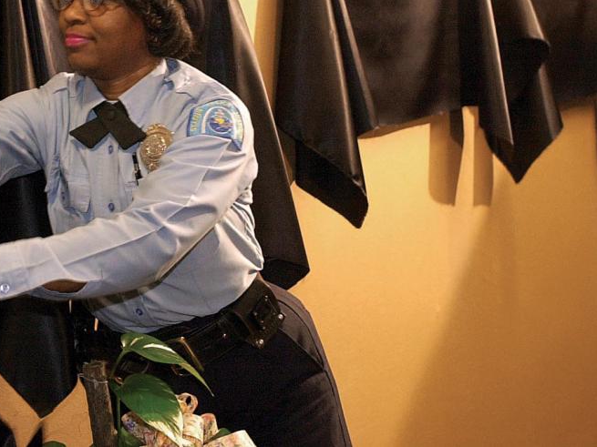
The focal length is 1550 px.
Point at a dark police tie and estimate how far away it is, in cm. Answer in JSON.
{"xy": [109, 125], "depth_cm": 237.1}
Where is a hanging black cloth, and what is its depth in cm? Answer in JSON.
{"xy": [41, 57], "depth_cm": 254.5}
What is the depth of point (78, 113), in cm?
243.0
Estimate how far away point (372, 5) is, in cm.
304.0
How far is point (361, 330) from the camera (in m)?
3.226
